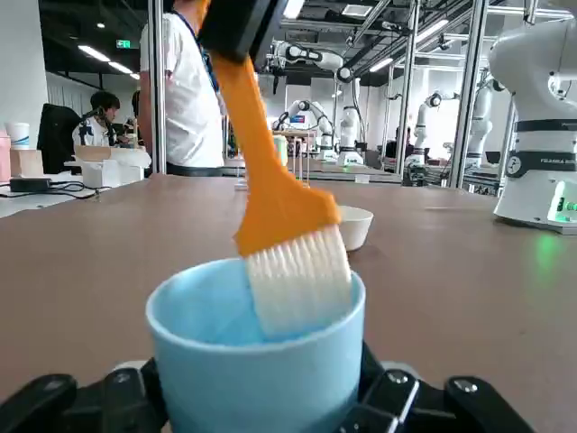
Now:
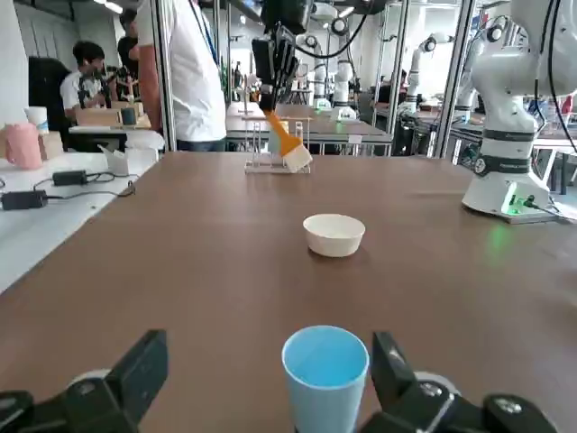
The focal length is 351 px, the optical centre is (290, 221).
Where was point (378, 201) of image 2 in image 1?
[389, 212]
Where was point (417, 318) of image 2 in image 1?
[463, 320]
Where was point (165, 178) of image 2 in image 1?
[142, 189]
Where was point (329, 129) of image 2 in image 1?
[334, 170]
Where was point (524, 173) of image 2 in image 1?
[572, 171]
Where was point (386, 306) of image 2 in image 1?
[409, 303]
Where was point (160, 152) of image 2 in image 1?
[146, 171]
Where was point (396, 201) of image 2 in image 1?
[411, 213]
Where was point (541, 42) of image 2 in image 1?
out of view
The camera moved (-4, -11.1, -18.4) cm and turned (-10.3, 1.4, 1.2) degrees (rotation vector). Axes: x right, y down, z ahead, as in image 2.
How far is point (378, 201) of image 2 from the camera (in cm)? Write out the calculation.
Match in image 1: (389, 212)
Lens distortion: small
Without the rotation = (389, 212) rotated by (10.3, -1.4, -1.2) degrees = (381, 146)
Shift in y = 146 - 201 = -55 px
Pixels from centre = 146 - 221 = -75 px
Depth = (focal length × move down - pixels from centre × move ahead) / shift = (351 × (-11.1) - (-75) × (-18.4)) / (-55) = (-3896.1 - 1380) / (-55) = -5276.1 / (-55) = 95.9 cm
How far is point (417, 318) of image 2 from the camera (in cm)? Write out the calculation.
Match in image 1: (463, 320)
Lens distortion: small
Without the rotation = (463, 320) rotated by (10.3, -1.4, -1.2) degrees = (448, 250)
Shift in y = 250 - 318 = -68 px
Pixels from centre = 250 - 221 = 29 px
Depth = (focal length × move down - pixels from centre × move ahead) / shift = (351 × (-11.1) - 29 × (-18.4)) / (-68) = (-3896.1 - (-533.6)) / (-68) = -3362.5 / (-68) = 49.4 cm
